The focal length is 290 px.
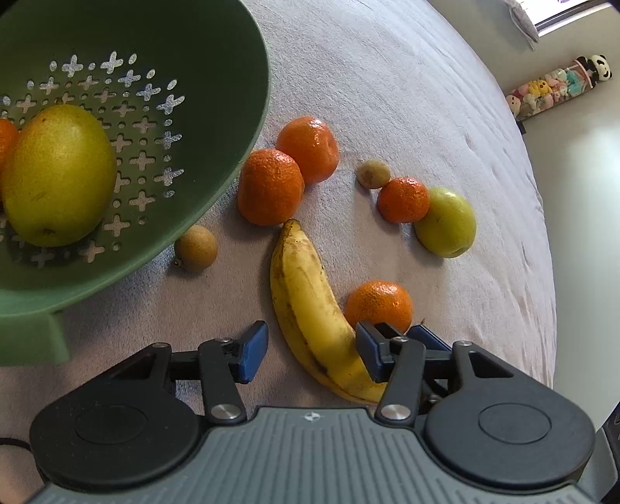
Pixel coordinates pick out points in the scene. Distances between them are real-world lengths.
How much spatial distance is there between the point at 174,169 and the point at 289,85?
13.8 cm

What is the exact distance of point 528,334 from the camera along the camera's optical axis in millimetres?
435

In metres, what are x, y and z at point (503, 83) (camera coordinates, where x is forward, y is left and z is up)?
(1.674, -1.597, 1.458)

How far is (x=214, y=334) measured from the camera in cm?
15.1

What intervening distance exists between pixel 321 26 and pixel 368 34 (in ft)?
0.383

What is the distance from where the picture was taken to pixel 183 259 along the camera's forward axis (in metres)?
0.138

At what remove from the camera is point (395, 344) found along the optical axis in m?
0.107

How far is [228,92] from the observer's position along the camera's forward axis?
0.124m

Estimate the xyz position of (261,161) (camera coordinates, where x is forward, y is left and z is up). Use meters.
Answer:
(0.153, 0.028, 0.054)

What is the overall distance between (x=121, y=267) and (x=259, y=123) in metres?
0.071

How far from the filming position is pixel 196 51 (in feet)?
0.420

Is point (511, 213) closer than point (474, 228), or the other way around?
point (474, 228)

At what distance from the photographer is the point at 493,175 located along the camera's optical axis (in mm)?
470

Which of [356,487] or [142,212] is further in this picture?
[142,212]

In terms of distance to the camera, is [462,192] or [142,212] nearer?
[142,212]

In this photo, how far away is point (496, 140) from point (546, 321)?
0.485 metres

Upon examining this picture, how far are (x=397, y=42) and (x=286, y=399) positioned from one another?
564 mm

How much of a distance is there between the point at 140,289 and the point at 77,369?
0.057 metres

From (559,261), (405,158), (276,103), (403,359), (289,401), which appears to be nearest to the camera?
(403,359)

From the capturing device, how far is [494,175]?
479 mm

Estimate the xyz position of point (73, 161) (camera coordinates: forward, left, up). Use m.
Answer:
(0.084, 0.098, 0.040)

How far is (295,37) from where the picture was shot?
9.74 inches

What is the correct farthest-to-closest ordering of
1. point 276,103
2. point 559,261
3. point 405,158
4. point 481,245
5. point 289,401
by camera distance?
1. point 559,261
2. point 481,245
3. point 405,158
4. point 276,103
5. point 289,401
